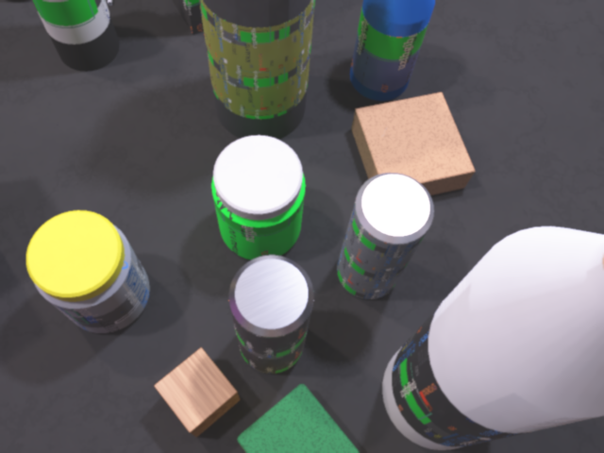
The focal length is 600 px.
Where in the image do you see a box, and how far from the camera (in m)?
(413,142), 0.538 m

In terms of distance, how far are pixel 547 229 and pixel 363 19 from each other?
31.0 centimetres

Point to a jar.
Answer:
[259,196]

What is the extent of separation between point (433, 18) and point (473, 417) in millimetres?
458

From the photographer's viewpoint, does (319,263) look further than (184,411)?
Yes

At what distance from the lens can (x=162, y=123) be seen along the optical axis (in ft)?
1.882

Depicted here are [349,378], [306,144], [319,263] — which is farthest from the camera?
[306,144]

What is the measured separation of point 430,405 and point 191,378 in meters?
0.175

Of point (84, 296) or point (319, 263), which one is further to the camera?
point (319, 263)

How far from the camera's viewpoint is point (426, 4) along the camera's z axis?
495mm

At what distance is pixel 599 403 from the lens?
24.8cm

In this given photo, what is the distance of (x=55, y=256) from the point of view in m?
0.413

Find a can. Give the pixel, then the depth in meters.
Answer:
[271, 311], 0.367 meters

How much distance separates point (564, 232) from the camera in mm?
261

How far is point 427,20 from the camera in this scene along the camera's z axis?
0.508 m

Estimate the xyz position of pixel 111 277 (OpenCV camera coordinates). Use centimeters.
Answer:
(-13.1, 3.5, 41.4)

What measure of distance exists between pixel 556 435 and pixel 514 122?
0.960ft

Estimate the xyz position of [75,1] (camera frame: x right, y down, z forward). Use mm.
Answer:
(-194, -193, 514)

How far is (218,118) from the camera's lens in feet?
1.896

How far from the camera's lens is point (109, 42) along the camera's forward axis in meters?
0.580

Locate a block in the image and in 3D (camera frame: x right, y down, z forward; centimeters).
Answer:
(197, 393), at (-7.5, 12.0, 43.4)
